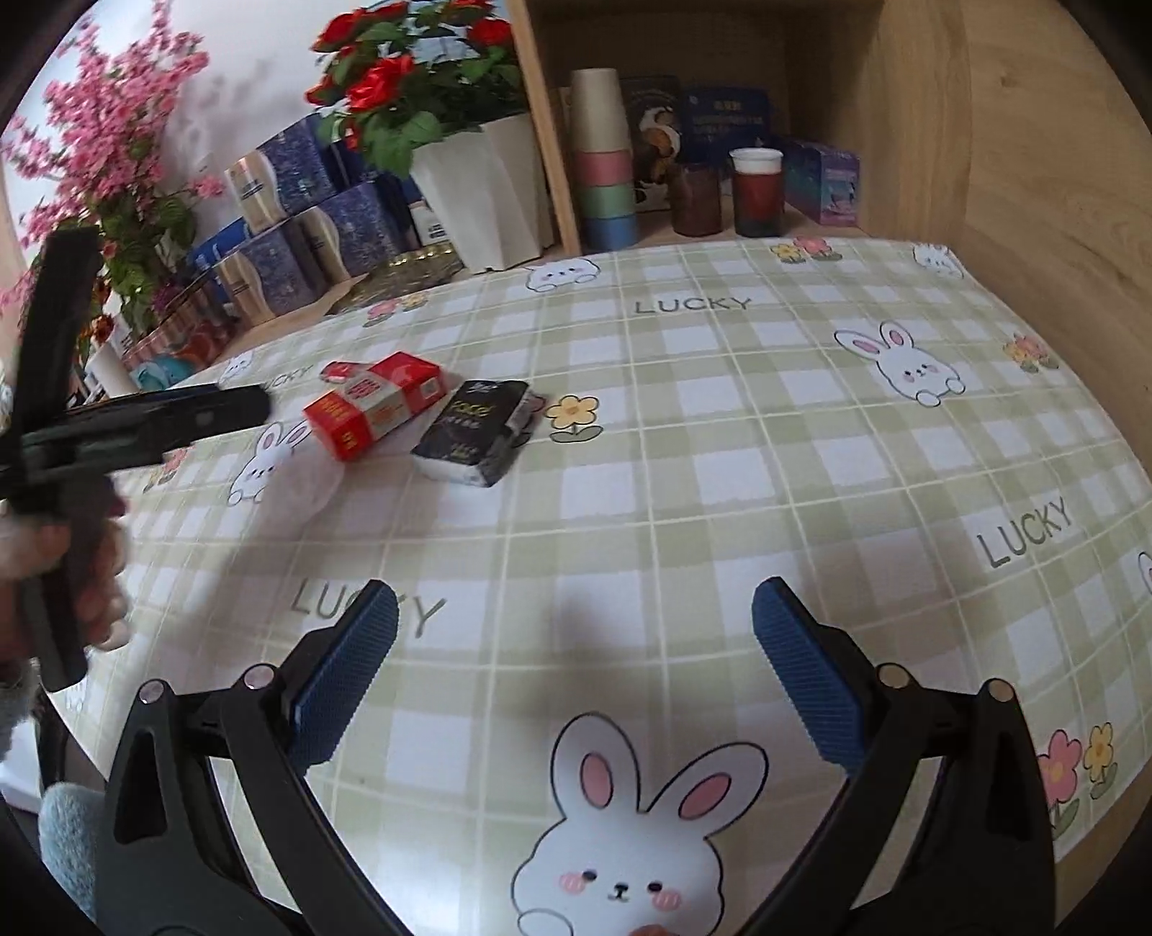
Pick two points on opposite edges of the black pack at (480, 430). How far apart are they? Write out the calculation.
Physical size ≈ 7.1 cm
Endpoints: (445, 481), (518, 379)
Apparent size = √((518 - 445)² + (481 - 379)²) = 125 px
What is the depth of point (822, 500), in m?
0.182
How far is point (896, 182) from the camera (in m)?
0.355
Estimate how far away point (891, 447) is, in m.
0.194
